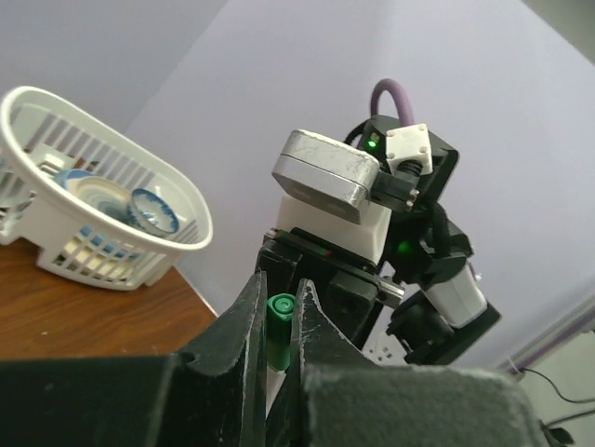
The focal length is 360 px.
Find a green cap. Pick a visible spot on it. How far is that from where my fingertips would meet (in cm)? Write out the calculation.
Where the fingertips would meet: at (283, 286), depth ≈ 14.8 cm
Green cap: at (279, 309), depth ≈ 11.6 cm
Forward = object depth - fingertip depth = 11.6 - 14.8 = -3.2 cm
Right of the fingertips ≈ 0.0 cm
Down from the fingertips ≈ 0.2 cm
Straight-line distance = sqrt(forward^2 + right^2 + down^2) = sqrt((-3.2)^2 + 0.0^2 + 0.2^2) = 3.2 cm
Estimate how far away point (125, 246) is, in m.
0.574
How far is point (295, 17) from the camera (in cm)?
81.3
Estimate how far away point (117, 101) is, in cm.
87.2
